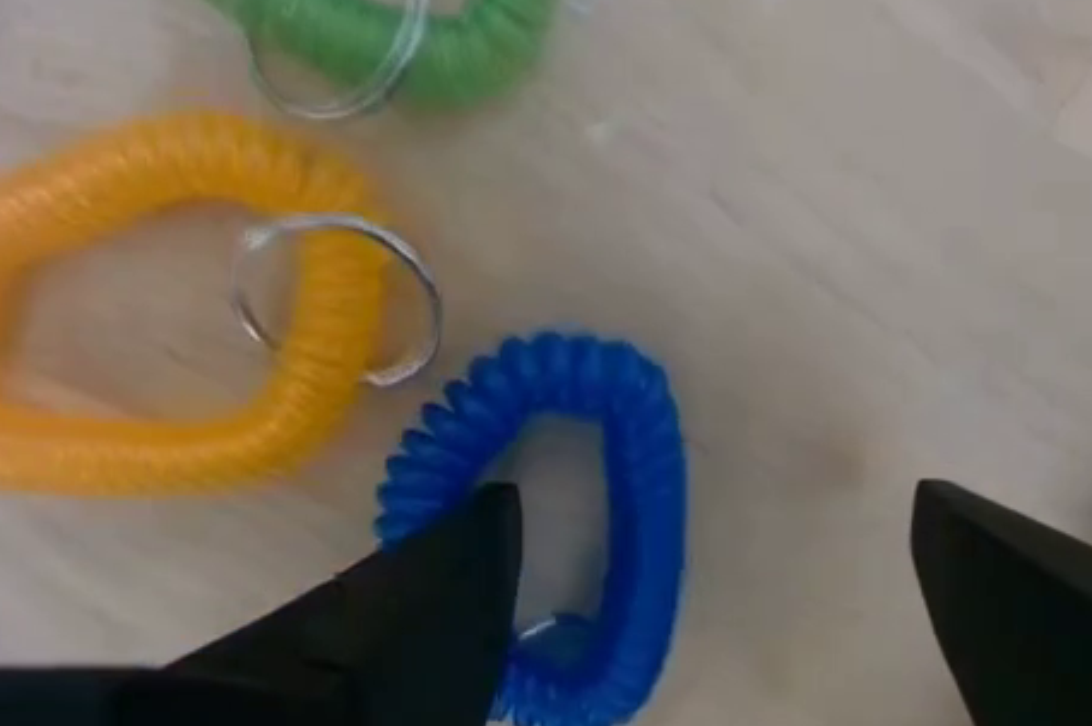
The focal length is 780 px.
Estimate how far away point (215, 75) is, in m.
0.089
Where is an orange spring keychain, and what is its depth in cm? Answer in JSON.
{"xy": [191, 157], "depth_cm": 8.9}
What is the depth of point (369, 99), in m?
0.091
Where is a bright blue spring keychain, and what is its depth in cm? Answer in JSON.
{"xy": [576, 376], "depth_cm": 9.8}
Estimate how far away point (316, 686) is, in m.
0.055
